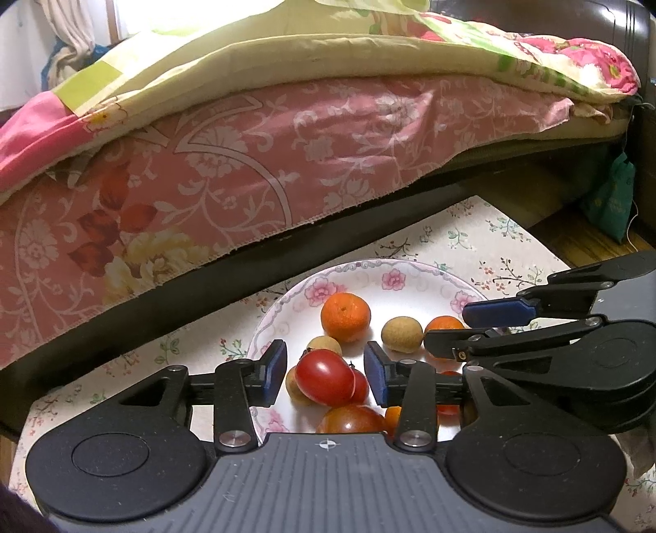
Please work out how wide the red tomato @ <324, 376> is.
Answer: 3.5 cm.
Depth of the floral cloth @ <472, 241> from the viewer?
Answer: 29.9 cm.
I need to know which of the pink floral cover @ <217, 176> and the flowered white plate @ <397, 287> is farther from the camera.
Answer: The flowered white plate.
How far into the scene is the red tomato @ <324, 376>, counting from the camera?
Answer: 15.8 cm.
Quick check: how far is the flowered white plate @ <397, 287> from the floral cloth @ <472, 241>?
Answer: 12.1 cm.
